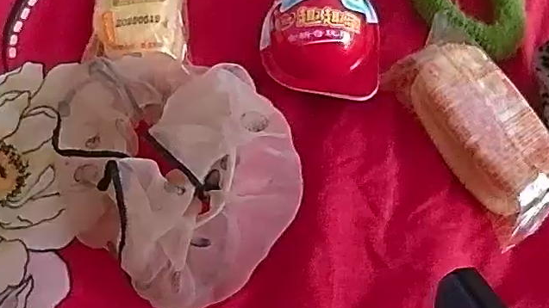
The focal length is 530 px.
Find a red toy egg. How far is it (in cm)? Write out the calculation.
Pixel: (321, 37)
Edges: (263, 20), (380, 40)
Size in pixels = sqrt((380 - 263)^2 + (40 - 20)^2) = 119 px
Physical size ≈ 5.2 cm
Distance = focal length * physical size / size in pixels = 530 * 5.2 / 119 = 23.2 cm
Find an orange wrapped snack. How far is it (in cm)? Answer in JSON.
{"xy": [485, 136], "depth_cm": 19.2}
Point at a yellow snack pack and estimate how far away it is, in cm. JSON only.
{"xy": [140, 3], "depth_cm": 25.0}
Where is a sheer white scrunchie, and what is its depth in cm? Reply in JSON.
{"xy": [179, 170], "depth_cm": 17.8}
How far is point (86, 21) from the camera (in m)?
0.27
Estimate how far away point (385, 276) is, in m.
0.19
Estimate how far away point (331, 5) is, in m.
0.22
